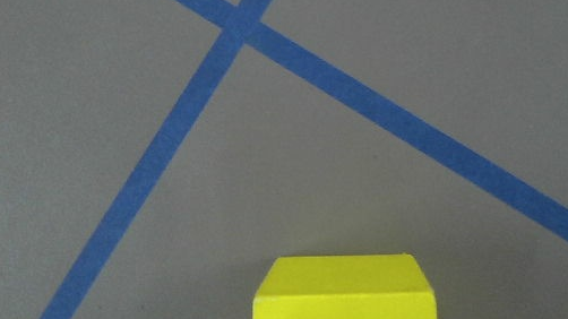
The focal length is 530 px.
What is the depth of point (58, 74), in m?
0.199
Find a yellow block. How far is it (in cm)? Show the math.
Pixel: (337, 310)
Opposite edges: (254, 310), (436, 310)
Span in pixels = 436 - 254 = 182 px
Real span: about 4.8 cm
Depth = focal length * real span / span in pixels = 530 * 4.8 / 182 = 14.0 cm
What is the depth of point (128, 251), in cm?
19.3
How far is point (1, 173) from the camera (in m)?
0.197
